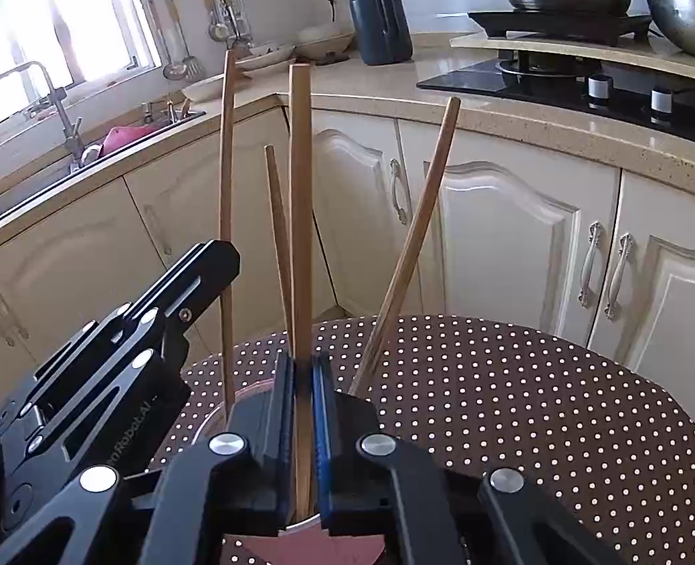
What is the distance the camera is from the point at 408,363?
327mm

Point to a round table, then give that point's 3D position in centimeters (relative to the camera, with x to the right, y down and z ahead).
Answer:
[566,418], at (15.8, 9.7, 25.3)

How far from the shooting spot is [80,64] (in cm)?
109.6

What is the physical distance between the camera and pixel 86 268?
2.688ft

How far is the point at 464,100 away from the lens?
57.7 centimetres

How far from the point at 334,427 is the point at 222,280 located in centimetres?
9.5

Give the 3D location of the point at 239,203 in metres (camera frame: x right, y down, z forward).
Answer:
(-0.274, -0.200, 1.009)

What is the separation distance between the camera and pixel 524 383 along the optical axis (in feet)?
0.940

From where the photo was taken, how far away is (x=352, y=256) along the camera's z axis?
1.128 meters

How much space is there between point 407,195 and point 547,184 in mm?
320

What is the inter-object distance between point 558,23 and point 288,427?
697 mm

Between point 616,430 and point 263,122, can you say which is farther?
point 263,122

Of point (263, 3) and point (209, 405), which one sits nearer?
point (209, 405)

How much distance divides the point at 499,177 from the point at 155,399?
0.584 m

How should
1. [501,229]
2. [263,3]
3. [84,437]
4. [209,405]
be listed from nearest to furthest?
[84,437]
[209,405]
[501,229]
[263,3]

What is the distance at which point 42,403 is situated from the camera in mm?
123

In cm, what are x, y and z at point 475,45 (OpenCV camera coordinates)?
(23.1, -39.8, 60.0)

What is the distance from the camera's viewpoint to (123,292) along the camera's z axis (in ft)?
2.950
